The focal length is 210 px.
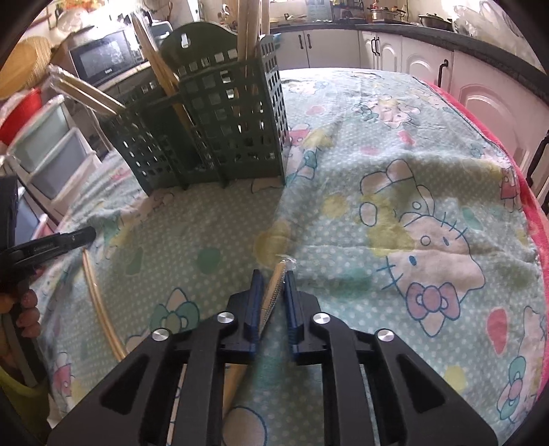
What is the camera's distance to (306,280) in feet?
0.401

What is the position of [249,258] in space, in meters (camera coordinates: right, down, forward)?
(-0.015, 0.022, 0.139)

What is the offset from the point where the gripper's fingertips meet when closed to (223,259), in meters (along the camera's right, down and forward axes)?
(-0.035, -0.013, 0.013)

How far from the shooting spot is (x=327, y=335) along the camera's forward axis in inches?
2.72

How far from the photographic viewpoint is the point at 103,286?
0.149m

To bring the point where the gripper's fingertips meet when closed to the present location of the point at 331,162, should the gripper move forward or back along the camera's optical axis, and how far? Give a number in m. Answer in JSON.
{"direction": "forward", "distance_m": 0.047}

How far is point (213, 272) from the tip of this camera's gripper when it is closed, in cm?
4.2

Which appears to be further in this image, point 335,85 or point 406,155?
point 335,85

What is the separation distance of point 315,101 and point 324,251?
10.17 inches

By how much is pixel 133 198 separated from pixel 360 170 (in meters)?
0.253

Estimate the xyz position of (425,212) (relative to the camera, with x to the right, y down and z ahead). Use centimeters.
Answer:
(11.9, -1.0, 13.2)

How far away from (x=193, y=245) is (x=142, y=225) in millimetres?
76

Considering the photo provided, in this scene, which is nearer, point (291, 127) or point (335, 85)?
point (291, 127)

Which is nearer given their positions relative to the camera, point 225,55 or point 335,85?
point 225,55

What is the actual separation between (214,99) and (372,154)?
14.7cm

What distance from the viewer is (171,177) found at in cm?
20.3

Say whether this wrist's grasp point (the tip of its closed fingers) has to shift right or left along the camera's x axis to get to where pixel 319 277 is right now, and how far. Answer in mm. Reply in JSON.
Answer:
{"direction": "right", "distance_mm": 27}

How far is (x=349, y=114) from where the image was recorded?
239 mm

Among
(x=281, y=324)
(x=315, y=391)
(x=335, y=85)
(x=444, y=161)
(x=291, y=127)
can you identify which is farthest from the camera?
(x=335, y=85)

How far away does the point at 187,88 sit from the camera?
120mm

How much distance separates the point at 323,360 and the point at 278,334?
43 millimetres

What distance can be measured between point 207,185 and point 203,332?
0.159 metres

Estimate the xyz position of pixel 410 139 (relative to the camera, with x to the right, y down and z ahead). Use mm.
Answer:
(155, -96, 185)

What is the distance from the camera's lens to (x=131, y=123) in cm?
14.5

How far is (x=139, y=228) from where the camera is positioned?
180mm

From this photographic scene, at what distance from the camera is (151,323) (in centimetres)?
12.1

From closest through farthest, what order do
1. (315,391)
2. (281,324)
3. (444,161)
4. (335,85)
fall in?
(315,391) → (281,324) → (444,161) → (335,85)
